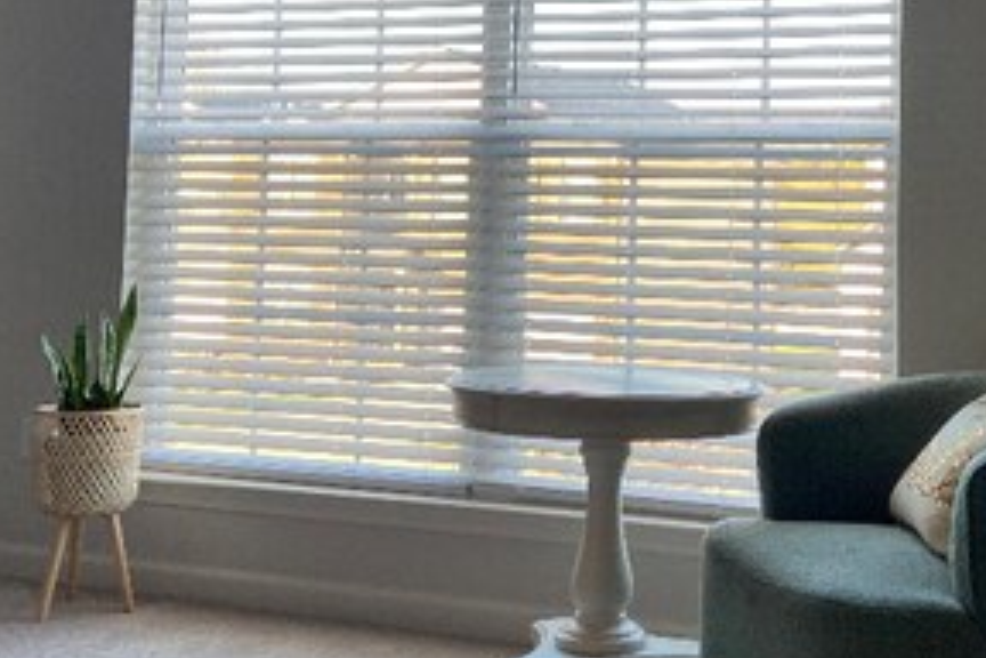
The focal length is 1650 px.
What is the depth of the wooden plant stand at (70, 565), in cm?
414.1
